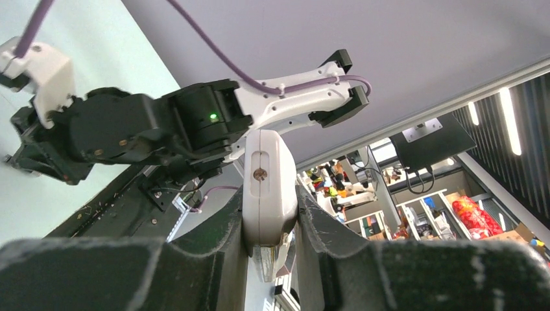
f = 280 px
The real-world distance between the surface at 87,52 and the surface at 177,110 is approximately 38 cm.
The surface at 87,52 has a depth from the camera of 54 cm.
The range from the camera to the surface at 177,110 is 31 cm.
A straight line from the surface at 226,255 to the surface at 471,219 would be 475 cm long.
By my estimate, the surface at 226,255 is 7 cm from the camera.
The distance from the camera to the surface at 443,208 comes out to 426 cm.
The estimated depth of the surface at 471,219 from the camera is 386 cm.
